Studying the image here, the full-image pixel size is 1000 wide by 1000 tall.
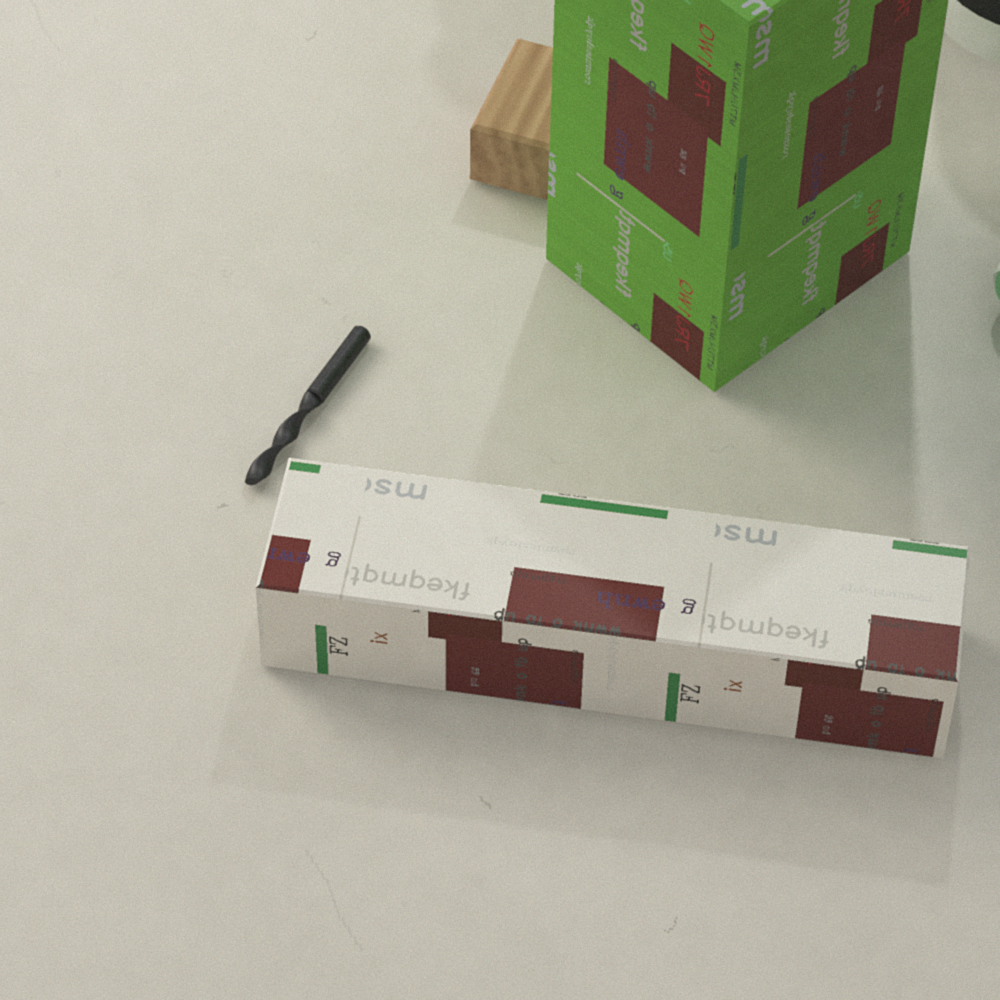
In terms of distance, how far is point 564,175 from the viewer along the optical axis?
2.991 feet

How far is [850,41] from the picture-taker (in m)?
0.85

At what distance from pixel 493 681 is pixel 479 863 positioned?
1.95 inches

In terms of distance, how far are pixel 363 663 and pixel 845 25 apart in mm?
199

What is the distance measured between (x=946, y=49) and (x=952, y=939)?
12.07 inches

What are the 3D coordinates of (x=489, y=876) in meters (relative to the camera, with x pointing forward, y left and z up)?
(0.817, 0.003, -0.091)

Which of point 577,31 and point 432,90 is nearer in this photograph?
point 577,31

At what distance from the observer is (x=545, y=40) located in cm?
100.0

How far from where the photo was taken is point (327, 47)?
99.7 cm

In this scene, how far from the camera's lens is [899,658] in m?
0.82

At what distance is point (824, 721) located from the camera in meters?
0.84

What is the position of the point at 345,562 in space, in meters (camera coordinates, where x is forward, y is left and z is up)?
(0.834, 0.038, -0.015)

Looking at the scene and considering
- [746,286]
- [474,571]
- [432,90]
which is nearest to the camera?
[474,571]

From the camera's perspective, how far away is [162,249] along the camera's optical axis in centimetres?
94.5

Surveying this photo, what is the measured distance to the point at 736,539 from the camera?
84.0cm

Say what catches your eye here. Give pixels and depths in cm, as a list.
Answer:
- box (614, 607): 82.6 cm

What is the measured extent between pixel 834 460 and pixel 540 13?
18.8cm

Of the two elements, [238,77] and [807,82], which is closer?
[807,82]
